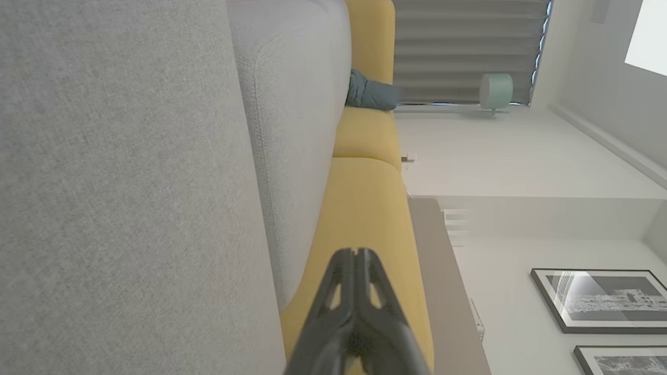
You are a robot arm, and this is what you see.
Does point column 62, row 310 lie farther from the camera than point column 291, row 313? No
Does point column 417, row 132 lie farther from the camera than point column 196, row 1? Yes
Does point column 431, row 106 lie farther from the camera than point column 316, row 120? Yes
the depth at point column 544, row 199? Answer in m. 2.046
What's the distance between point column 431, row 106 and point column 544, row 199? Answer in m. 1.934
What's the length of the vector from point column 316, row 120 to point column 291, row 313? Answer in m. 0.474
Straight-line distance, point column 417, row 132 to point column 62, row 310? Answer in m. 3.028
